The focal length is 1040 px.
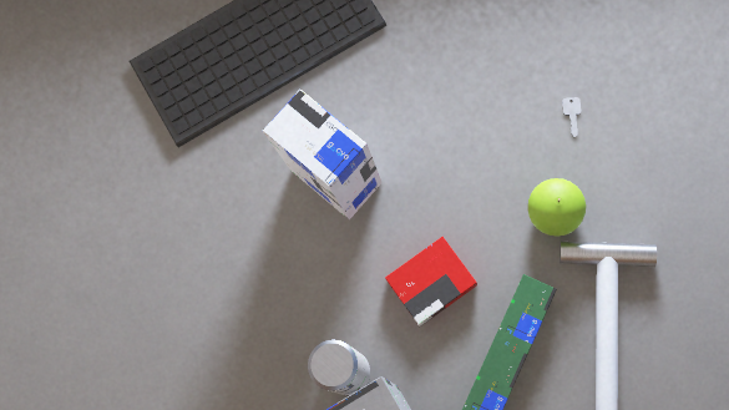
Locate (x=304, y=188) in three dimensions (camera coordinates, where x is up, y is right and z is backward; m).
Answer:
(0.020, -0.073, -1.280)

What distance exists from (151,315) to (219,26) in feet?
1.214

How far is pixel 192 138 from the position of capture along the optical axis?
4.286 feet

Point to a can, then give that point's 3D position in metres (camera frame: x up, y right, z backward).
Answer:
(338, 368), at (-0.171, -0.027, -1.094)

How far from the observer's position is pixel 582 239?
1.229 metres

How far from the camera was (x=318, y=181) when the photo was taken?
1.135 m

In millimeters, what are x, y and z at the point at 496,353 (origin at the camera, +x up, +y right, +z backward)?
(-168, 150, -1178)

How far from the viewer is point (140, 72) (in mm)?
1322

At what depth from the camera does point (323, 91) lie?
130.5 cm

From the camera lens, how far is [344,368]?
1093 millimetres

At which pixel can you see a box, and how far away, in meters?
(431, 281), 1.212 meters

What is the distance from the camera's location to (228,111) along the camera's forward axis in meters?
1.298

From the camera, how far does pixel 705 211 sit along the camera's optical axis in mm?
1220

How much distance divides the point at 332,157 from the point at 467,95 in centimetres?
25.6

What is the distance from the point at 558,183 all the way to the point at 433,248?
0.539 feet
